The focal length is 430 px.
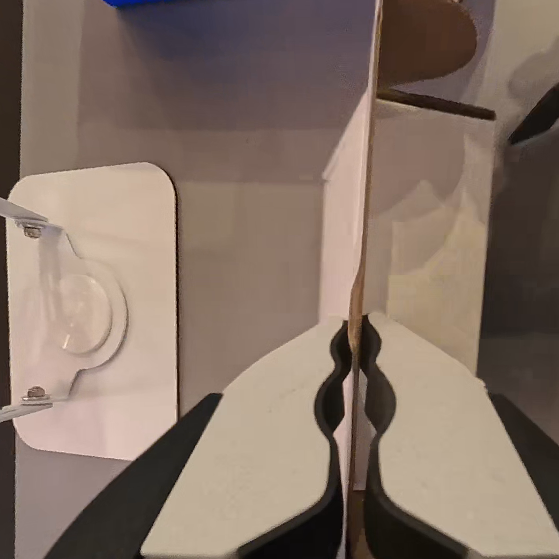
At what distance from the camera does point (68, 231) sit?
393 mm

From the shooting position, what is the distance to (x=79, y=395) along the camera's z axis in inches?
14.77

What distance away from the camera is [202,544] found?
0.06 m

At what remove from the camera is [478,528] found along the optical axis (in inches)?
2.20

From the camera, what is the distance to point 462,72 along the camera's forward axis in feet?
0.88

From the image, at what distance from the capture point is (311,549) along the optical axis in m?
0.06

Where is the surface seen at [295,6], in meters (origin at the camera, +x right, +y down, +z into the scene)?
(0.018, -0.174, 0.325)

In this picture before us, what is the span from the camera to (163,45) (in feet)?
1.22

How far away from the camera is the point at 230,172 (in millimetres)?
335

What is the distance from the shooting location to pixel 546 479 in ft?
0.20
